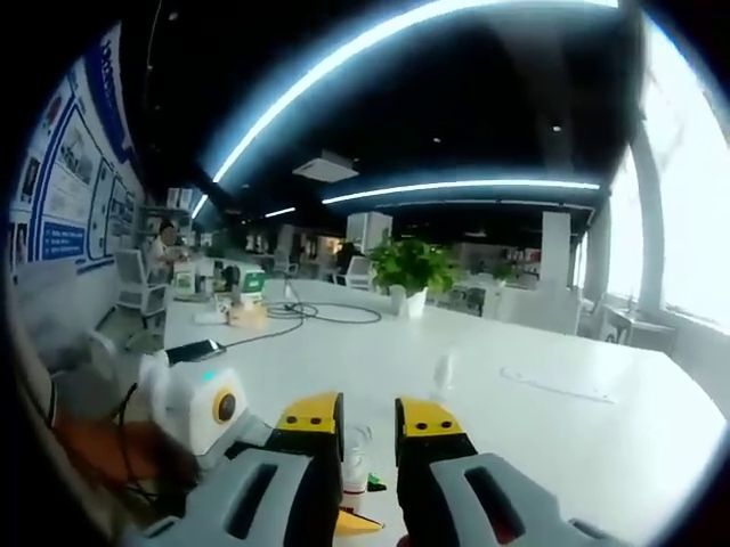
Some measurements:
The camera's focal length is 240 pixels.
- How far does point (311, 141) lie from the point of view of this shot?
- 301.1 cm
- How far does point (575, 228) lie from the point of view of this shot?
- 371.2 cm
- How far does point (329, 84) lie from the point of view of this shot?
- 185.1 cm
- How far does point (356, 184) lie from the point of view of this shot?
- 433.1 cm
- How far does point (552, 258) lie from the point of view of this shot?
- 393.7 cm
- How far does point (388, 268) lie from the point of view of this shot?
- 87.0 cm
